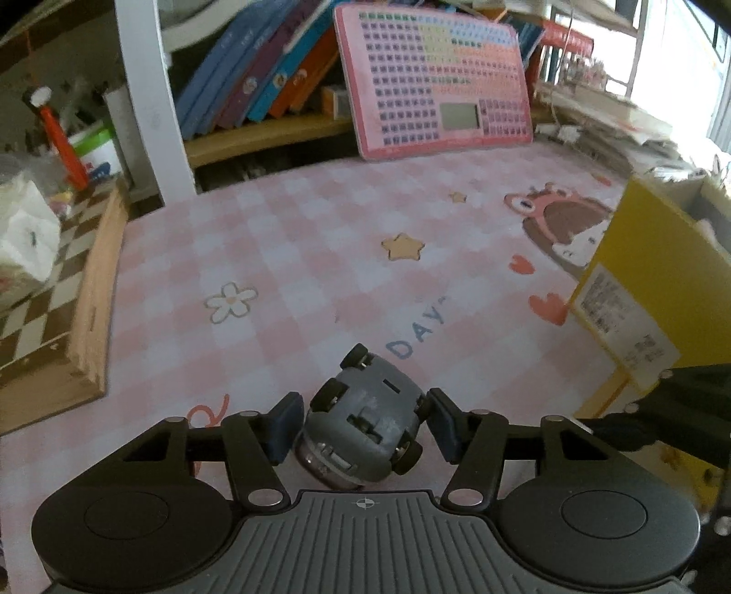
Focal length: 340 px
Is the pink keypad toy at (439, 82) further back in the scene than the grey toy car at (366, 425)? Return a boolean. True
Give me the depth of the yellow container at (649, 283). 0.159m
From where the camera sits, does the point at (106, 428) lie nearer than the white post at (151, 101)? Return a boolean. True
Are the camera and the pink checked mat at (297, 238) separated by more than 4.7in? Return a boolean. True
